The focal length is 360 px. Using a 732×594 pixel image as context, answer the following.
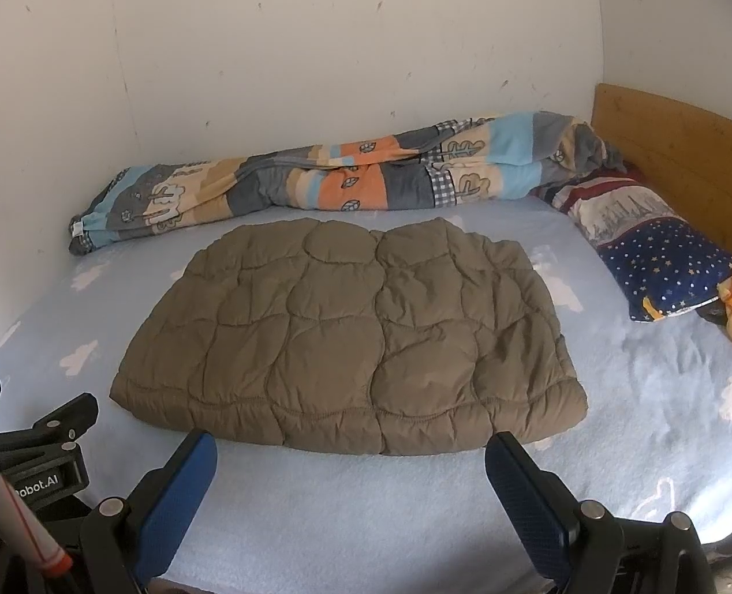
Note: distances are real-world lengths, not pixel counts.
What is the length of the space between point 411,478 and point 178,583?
0.926 ft

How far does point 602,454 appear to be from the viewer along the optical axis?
28.9cm

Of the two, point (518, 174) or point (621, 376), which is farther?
point (518, 174)

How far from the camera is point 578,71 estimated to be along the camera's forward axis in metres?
0.997

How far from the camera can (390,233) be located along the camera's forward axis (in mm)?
464

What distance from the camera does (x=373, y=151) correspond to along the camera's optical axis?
941 millimetres

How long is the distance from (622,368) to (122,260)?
3.678 feet

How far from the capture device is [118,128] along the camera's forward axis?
3.513 ft

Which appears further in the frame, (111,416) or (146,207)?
(146,207)

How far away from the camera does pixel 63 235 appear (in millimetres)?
841

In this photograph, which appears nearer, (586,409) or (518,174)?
(586,409)

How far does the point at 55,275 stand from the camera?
80.6 cm

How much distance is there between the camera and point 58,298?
0.669 metres

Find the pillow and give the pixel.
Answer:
(657, 259)

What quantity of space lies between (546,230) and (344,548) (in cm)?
76.9

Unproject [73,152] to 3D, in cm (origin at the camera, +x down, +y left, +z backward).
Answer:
(-54.0, 99.8, -83.9)

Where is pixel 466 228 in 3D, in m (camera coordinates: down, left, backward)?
(-0.158, -0.225, -0.767)

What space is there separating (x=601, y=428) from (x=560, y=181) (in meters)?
0.759
